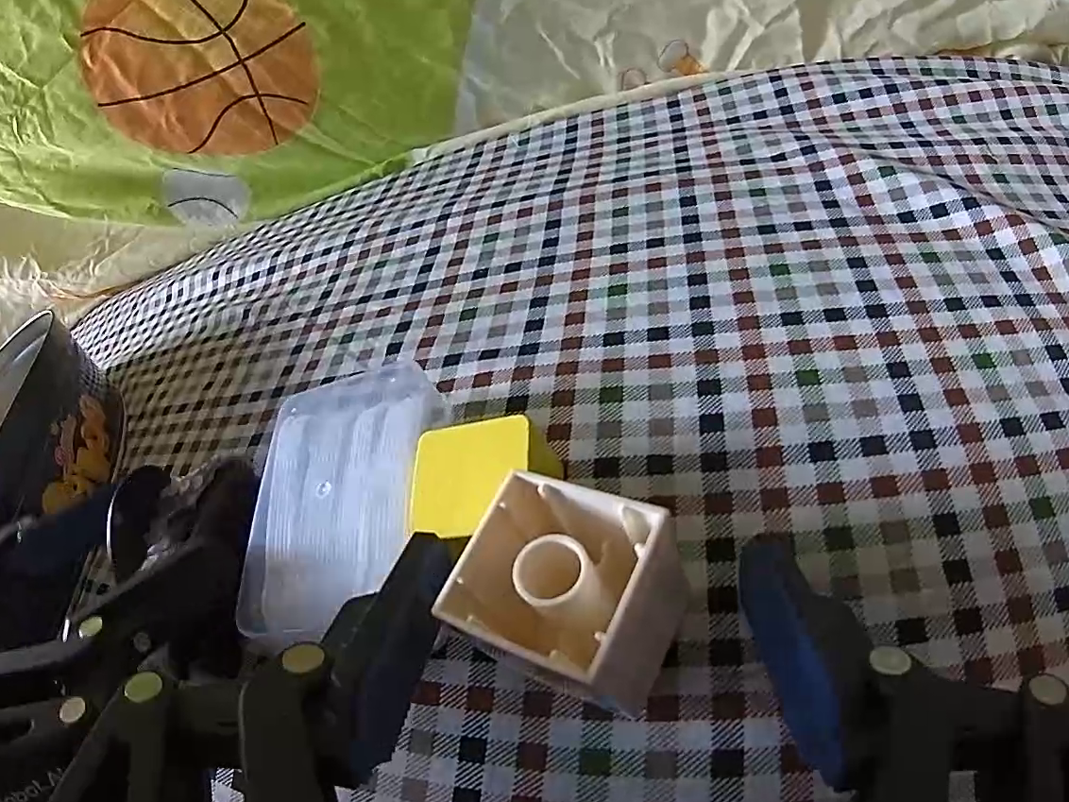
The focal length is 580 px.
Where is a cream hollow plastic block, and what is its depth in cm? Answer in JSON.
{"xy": [567, 580], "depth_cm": 9.7}
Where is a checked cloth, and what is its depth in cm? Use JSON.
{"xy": [975, 329], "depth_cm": 14.8}
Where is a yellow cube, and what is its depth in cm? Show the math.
Position in the image: (462, 466)
Edge pixels: (410, 508), (536, 428)
Apparent span = √((536 - 410)² + (508 - 428)²) = 149 px
Physical span ≈ 3.5 cm
Distance from the camera = focal length · physical span / apparent span = 580 · 3.5 / 149 = 13.6 cm
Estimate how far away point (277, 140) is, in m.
0.29
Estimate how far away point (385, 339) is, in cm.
21.3
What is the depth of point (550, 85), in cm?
29.2
